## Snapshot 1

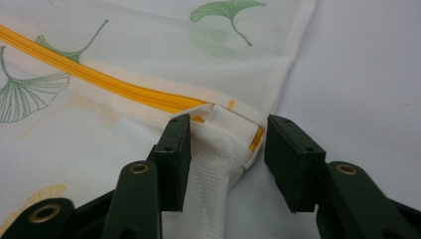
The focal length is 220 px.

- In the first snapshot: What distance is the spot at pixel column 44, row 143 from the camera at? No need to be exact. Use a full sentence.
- The spot at pixel column 44, row 143 is at a depth of 116 mm.
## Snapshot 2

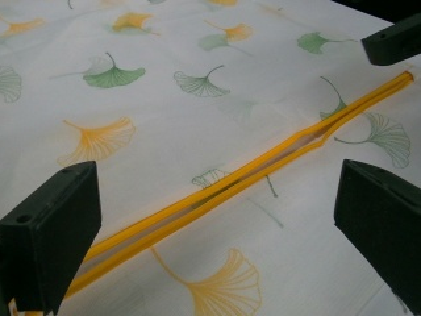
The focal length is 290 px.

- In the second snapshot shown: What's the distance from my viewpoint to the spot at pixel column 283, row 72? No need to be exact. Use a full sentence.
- The estimated depth of the spot at pixel column 283, row 72 from the camera is 280 mm.
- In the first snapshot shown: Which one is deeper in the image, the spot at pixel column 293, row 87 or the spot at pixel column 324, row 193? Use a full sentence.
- Between the spot at pixel column 324, row 193 and the spot at pixel column 293, row 87, the object deeper in the scene is the spot at pixel column 293, row 87.
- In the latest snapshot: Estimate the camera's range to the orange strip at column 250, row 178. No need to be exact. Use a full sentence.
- The depth at the orange strip at column 250, row 178 is 185 mm.
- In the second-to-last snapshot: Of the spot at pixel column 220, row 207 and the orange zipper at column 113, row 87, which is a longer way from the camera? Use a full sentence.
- From the camera's viewpoint, the farther of the spot at pixel column 220, row 207 and the orange zipper at column 113, row 87 is the orange zipper at column 113, row 87.
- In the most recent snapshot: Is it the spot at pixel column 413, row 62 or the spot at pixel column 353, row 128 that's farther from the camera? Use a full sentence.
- Between the spot at pixel column 413, row 62 and the spot at pixel column 353, row 128, the object deeper in the scene is the spot at pixel column 413, row 62.
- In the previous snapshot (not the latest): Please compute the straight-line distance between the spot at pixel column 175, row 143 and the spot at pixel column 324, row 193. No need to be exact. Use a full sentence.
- A string stretched from the spot at pixel column 175, row 143 to the spot at pixel column 324, row 193 would measure 50 mm.
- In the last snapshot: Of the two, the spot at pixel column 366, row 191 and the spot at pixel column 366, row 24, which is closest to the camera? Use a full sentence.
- From the camera's viewpoint, the closer of the spot at pixel column 366, row 191 and the spot at pixel column 366, row 24 is the spot at pixel column 366, row 191.
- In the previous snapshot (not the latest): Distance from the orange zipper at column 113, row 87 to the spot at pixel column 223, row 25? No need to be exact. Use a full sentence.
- The segment joining the spot at pixel column 223, row 25 and the orange zipper at column 113, row 87 has a length of 98 mm.
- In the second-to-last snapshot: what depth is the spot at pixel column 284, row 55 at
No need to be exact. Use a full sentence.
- The camera is separated from the spot at pixel column 284, row 55 by 144 mm.
